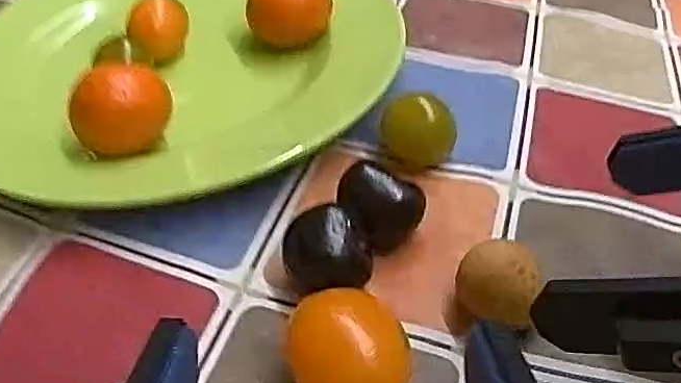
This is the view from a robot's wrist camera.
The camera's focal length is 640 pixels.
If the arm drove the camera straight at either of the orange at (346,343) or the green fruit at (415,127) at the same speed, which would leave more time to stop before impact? the green fruit
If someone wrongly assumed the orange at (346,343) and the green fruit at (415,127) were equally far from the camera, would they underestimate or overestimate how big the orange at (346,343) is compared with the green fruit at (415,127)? overestimate
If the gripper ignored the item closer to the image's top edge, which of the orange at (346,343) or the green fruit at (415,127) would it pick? the orange
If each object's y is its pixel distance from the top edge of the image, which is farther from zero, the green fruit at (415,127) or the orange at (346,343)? the orange
